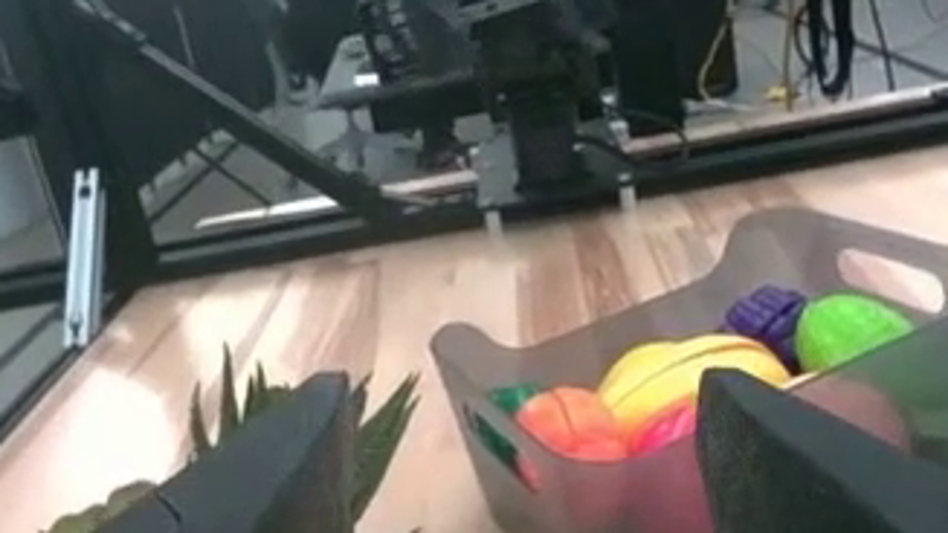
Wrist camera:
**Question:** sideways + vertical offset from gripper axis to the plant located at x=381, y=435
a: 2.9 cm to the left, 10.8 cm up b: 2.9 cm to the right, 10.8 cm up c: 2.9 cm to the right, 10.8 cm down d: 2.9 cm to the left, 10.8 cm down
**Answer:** d

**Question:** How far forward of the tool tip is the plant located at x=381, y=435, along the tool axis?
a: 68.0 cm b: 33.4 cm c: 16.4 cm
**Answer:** c

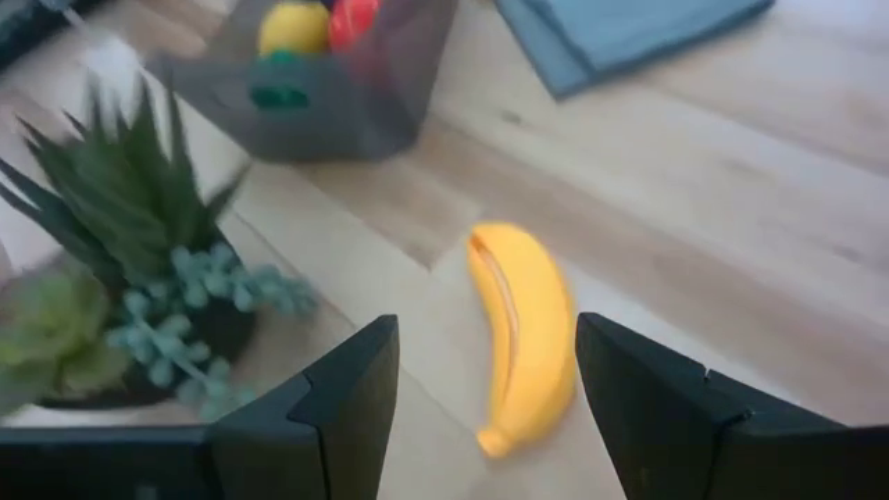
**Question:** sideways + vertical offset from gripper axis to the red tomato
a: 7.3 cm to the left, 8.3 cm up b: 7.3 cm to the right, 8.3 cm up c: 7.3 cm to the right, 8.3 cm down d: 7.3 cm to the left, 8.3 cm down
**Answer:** a

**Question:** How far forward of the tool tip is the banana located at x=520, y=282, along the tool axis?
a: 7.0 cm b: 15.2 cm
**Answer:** a

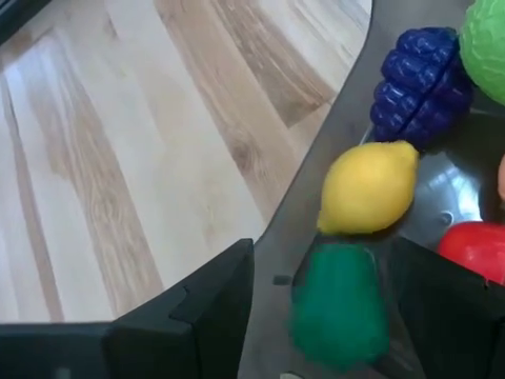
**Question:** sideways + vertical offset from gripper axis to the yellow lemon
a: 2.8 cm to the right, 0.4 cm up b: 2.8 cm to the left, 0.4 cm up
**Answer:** a

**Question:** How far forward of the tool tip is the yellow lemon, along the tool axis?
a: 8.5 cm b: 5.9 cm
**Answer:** b

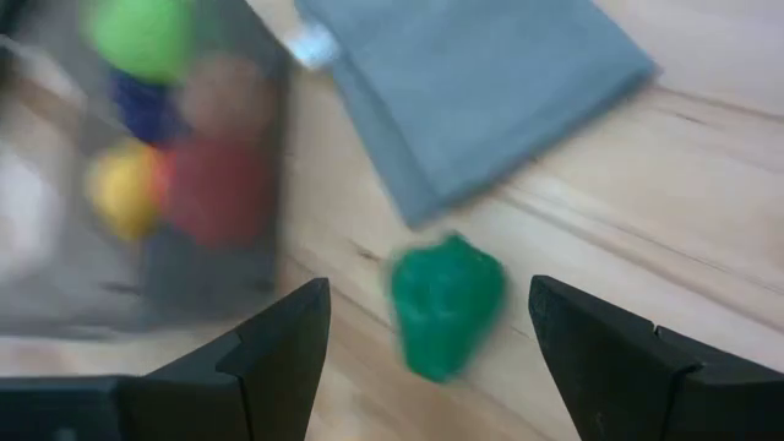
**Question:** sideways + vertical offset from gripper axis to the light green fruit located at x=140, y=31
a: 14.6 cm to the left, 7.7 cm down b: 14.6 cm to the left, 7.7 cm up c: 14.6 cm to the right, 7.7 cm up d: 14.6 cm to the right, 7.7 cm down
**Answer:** b

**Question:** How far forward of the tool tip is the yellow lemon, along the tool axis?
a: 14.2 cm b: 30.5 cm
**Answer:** a

